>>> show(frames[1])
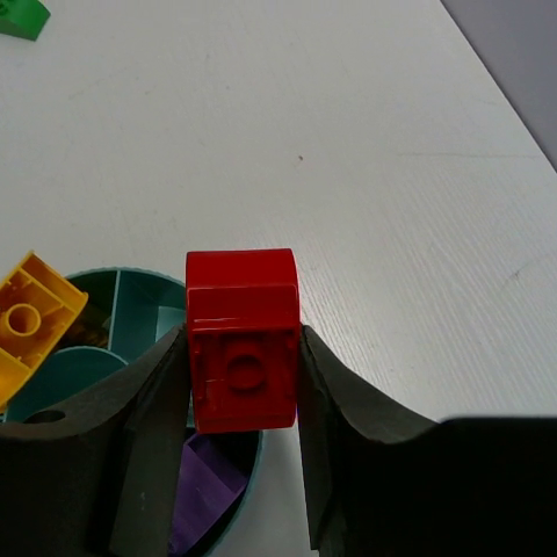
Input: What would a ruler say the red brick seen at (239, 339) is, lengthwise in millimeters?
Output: 55
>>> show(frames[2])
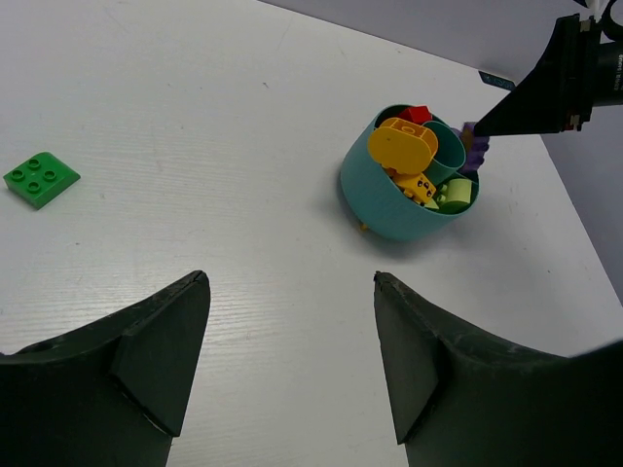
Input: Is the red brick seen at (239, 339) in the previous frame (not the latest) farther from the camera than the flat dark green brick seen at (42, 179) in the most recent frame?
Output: no
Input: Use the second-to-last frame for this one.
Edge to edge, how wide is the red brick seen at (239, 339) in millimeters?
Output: 32
